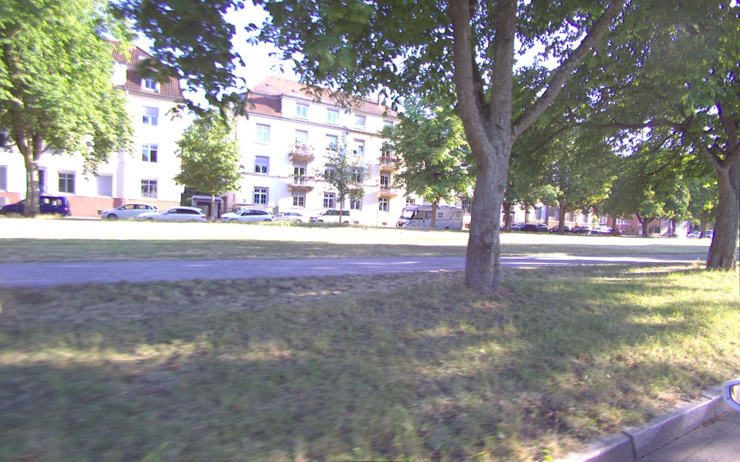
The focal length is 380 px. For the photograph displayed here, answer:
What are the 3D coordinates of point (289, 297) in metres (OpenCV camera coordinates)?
(-1.22, 0.89, 5.58)

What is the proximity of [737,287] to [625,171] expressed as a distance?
38.3 feet

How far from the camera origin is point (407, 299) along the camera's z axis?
5665mm

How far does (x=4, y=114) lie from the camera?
20067 mm

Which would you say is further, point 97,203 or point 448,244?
point 97,203

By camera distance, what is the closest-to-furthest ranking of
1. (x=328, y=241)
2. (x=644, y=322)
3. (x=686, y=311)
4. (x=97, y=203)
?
(x=644, y=322), (x=686, y=311), (x=328, y=241), (x=97, y=203)

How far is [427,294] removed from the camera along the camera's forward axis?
5.86 m

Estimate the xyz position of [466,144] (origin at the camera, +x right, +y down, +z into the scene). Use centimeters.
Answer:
(146, -134, 594)

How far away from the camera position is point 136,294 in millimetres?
5065

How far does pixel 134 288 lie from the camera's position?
529 centimetres

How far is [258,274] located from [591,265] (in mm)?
9311

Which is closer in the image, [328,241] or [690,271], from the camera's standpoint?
[690,271]

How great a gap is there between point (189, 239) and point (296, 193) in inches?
1214

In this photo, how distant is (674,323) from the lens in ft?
17.8

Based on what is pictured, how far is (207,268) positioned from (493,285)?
5.06 m

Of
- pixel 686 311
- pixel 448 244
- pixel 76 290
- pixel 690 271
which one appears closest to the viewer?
pixel 76 290

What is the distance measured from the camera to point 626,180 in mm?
16832

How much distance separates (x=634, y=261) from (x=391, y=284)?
10.6m

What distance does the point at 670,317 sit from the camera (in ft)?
18.8

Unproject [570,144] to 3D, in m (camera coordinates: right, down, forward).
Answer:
(4.56, -1.96, 8.73)

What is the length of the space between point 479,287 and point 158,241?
34.9 feet

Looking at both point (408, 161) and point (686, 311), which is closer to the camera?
point (686, 311)

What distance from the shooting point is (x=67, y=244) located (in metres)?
10.1
